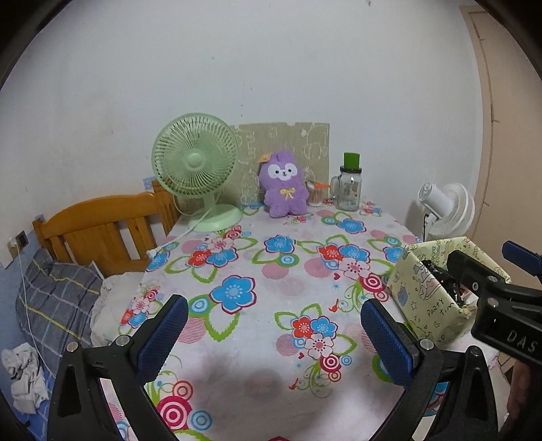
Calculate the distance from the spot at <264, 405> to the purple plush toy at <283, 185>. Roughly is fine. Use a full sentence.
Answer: A straight line from the spot at <264, 405> to the purple plush toy at <283, 185> would be 0.55m long.
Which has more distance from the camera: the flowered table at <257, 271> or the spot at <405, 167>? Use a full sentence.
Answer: Of the pair the spot at <405, 167> and the flowered table at <257, 271>, the one farther out is the spot at <405, 167>.
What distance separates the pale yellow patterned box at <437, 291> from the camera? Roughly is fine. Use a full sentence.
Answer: From where the picture was taken, the pale yellow patterned box at <437, 291> is about 0.20m away.
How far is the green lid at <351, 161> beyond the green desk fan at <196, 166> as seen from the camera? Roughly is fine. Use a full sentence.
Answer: Compared with the green desk fan at <196, 166>, the green lid at <351, 161> is farther from the lens by 0.14m.
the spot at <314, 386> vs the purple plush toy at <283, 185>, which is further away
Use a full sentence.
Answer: As for the spot at <314, 386> and the purple plush toy at <283, 185>, the farther away is the purple plush toy at <283, 185>.
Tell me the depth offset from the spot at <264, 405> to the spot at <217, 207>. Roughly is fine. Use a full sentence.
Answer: Subtracting the depth of the spot at <264, 405> from that of the spot at <217, 207> gives 0.48m.
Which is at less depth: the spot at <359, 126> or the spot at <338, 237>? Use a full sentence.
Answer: Comparing the spot at <359, 126> and the spot at <338, 237>, the smaller distance from the camera belongs to the spot at <338, 237>.
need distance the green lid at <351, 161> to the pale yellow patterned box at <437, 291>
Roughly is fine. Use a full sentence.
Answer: The distance from the green lid at <351, 161> to the pale yellow patterned box at <437, 291> is 0.48m.
